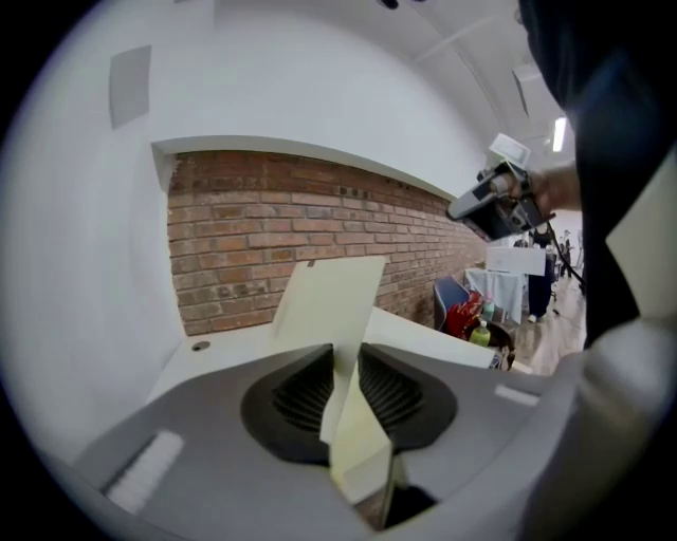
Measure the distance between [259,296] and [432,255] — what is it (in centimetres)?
119.0

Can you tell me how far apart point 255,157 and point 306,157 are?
219 mm

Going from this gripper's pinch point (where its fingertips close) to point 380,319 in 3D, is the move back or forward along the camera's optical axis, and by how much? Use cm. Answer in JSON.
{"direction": "forward", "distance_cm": 48.7}

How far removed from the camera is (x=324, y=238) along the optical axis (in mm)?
691

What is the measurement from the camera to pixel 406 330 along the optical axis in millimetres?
497

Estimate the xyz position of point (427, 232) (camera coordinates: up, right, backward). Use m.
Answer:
(0.266, 0.653, -1.089)

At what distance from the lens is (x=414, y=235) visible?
1.004 m

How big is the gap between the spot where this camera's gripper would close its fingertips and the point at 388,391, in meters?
0.046

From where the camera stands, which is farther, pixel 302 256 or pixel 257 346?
pixel 302 256

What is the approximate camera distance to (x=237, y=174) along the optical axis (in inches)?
19.29

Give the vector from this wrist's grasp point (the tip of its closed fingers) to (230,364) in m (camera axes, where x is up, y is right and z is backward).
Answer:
(-0.208, -0.309, -0.231)

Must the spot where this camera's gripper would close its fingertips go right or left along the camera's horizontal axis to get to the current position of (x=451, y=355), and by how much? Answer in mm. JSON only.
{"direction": "right", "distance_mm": 282}

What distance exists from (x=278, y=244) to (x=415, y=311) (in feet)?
3.286

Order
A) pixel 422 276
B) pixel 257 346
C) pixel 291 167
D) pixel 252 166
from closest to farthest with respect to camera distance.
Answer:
pixel 257 346
pixel 252 166
pixel 291 167
pixel 422 276

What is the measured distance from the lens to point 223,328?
1.649ft

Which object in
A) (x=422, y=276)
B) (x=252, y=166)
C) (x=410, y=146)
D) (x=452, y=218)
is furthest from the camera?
(x=422, y=276)

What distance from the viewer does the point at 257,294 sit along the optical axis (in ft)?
1.853

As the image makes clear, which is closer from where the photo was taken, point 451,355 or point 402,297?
point 451,355

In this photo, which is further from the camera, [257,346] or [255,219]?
[255,219]

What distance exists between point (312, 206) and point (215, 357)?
656 millimetres

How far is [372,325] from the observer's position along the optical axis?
55.2 centimetres

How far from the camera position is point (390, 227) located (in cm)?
89.0

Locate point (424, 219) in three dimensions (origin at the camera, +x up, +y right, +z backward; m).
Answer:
(0.362, 0.617, -1.062)

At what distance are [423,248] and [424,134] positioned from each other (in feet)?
2.665

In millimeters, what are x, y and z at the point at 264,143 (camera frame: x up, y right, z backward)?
(429, -259, -428)

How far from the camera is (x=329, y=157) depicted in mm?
582

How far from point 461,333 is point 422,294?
390mm
